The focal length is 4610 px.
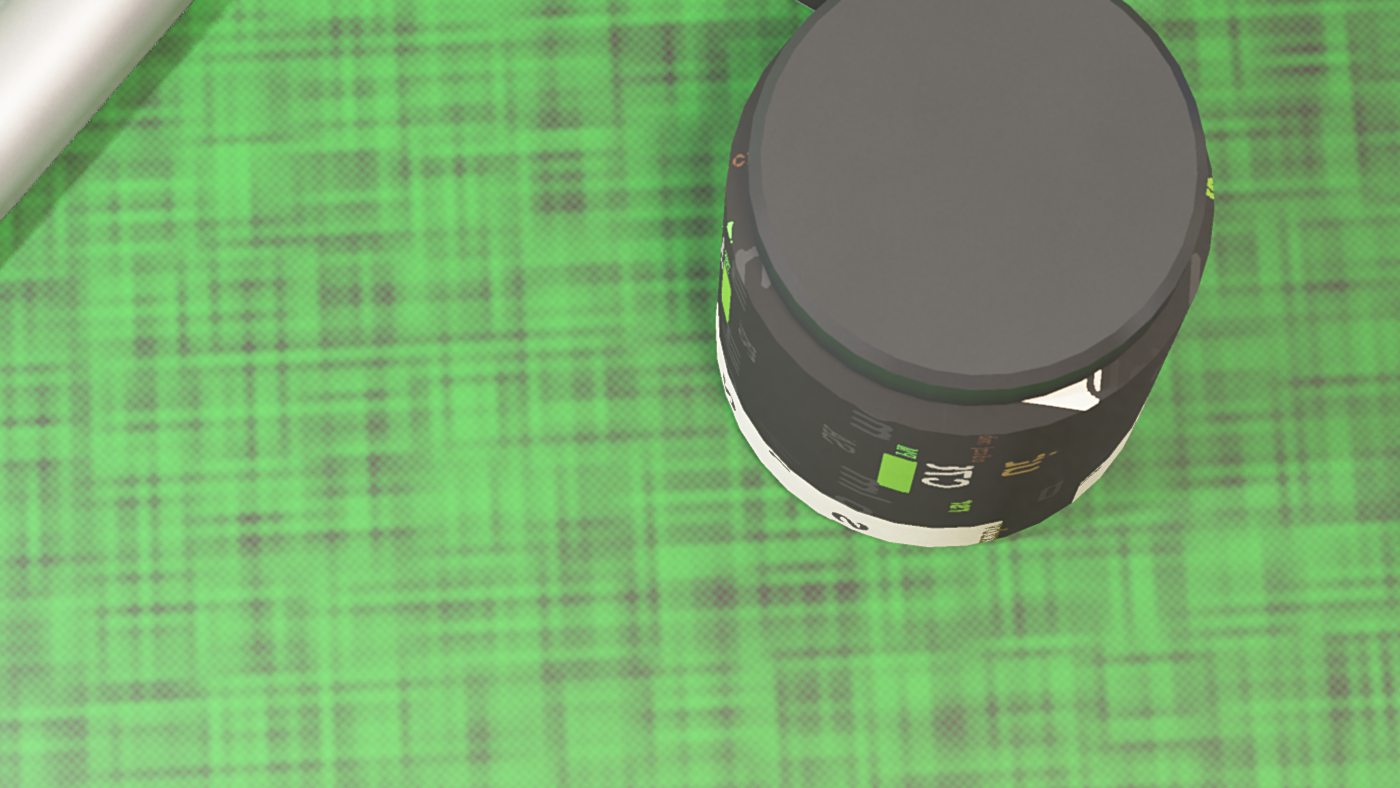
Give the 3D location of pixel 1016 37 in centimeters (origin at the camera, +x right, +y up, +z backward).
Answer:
(5.1, 5.8, -74.9)

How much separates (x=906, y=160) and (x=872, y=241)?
15mm

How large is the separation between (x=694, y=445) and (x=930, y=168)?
123 mm

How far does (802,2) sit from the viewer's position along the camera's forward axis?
0.865m

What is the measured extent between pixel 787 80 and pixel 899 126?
0.020 m

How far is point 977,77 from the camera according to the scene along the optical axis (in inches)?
29.42

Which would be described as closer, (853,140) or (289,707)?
(853,140)

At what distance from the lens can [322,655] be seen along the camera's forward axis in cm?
84.0

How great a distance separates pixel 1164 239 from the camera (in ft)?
2.432

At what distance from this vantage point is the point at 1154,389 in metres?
0.855

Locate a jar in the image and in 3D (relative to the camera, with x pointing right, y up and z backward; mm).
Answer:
(957, 257), at (41, 22, -740)

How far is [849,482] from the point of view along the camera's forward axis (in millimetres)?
807

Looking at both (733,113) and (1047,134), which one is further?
(733,113)

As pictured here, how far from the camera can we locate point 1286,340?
2.812 feet

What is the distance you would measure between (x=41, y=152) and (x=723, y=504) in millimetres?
141

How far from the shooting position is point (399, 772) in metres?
0.836

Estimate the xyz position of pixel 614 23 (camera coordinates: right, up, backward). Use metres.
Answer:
(-0.016, 0.070, -0.870)
